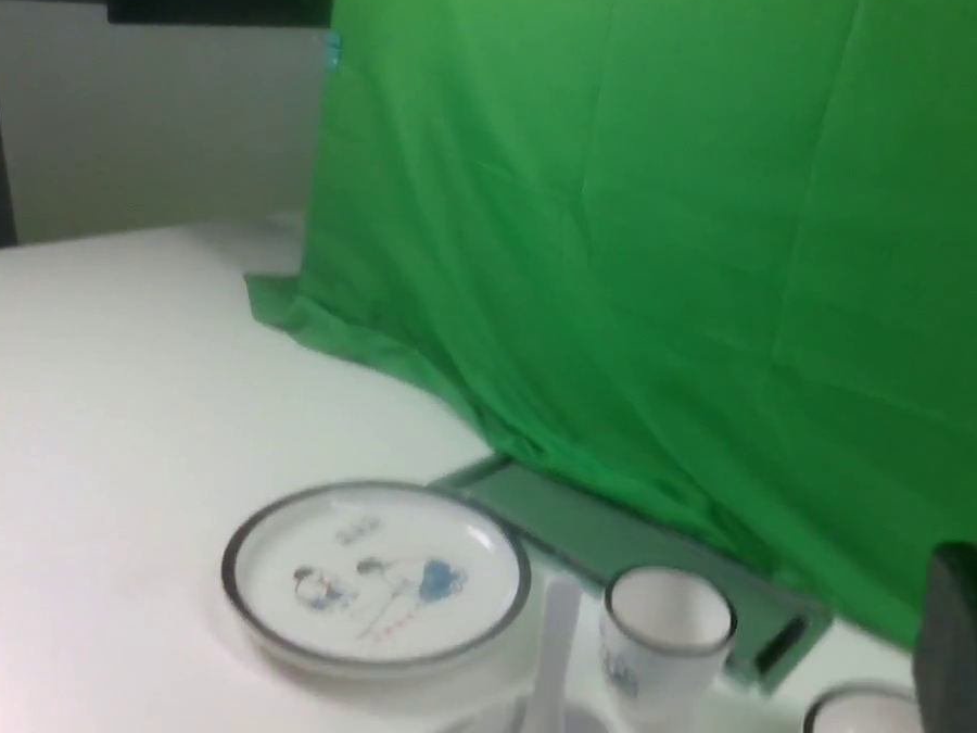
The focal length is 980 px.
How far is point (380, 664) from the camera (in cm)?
54.8
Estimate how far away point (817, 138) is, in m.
0.650
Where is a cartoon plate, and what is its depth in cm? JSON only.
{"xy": [375, 571], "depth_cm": 64.2}
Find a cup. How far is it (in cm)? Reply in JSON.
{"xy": [669, 622], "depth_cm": 57.8}
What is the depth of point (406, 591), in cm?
63.0
